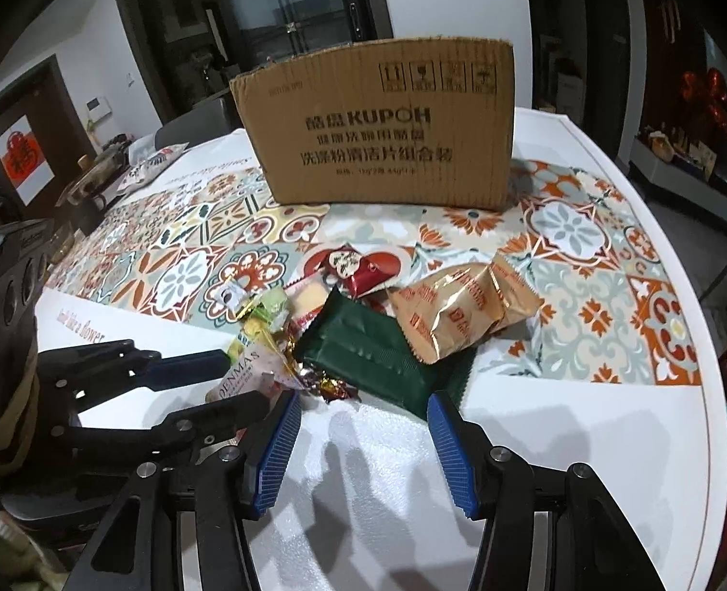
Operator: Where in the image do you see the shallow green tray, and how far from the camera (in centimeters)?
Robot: I don't see a shallow green tray.
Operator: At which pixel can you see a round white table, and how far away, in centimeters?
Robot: x=576, y=456, 11.0 centimetres
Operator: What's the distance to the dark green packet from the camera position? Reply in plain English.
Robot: The camera depth at the dark green packet is 15.2 centimetres.
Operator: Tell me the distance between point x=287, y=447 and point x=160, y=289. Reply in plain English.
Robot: Measured in 3D, the distance from point x=287, y=447 to point x=160, y=289 is 26.4 centimetres.
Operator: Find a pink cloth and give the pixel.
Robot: I can't tell, because I don't see any pink cloth.
